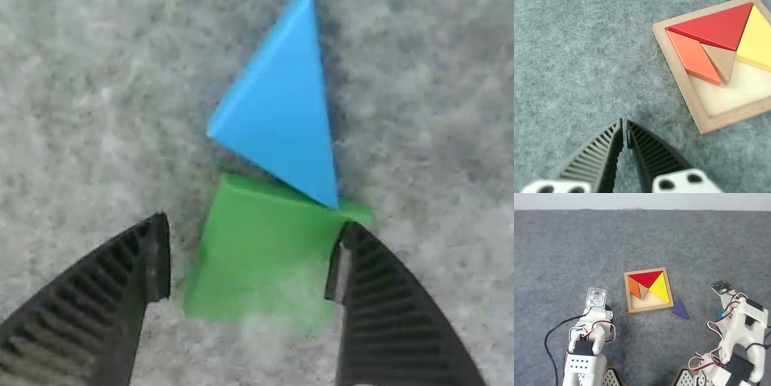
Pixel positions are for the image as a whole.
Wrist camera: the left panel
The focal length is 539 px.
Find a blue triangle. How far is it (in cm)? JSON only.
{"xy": [283, 100], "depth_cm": 10.7}
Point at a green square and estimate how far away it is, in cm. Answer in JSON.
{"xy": [266, 252], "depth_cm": 12.6}
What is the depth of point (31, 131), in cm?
12.0
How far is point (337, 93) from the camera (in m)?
0.114
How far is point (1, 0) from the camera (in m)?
0.108
